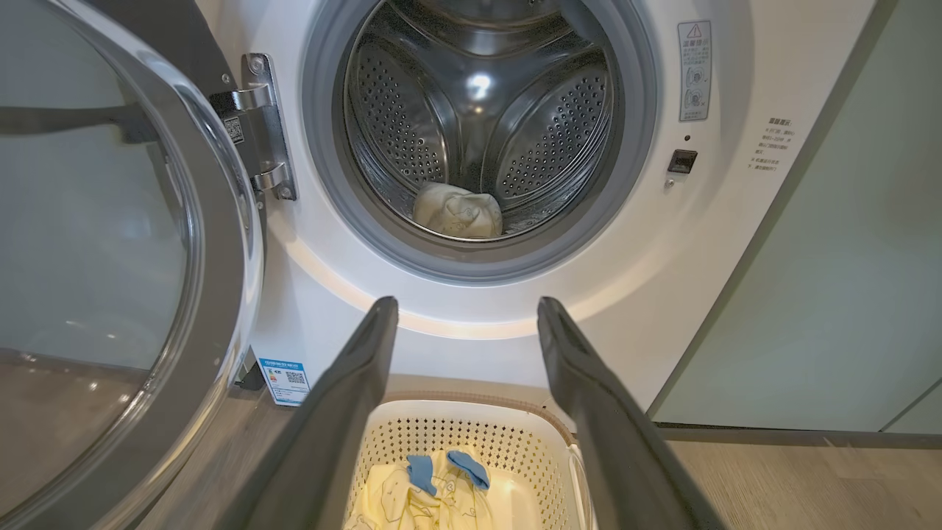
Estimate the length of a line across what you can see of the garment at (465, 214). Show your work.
Physical size ≈ 14.3 cm
Edge pixels: (414, 202), (503, 223)
Size in pixels = √((503 - 414)² + (223 - 202)²) = 91 px
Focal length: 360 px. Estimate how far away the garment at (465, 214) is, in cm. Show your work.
Depth = focal length × physical size / size in pixels = 360 × 14.3 / 91 = 56.6 cm
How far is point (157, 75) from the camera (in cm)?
16.5
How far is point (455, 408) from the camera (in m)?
0.496
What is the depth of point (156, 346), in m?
0.264
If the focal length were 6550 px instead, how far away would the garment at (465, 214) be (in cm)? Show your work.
Depth = focal length × physical size / size in pixels = 6550 × 14.3 / 91 = 1029.3 cm
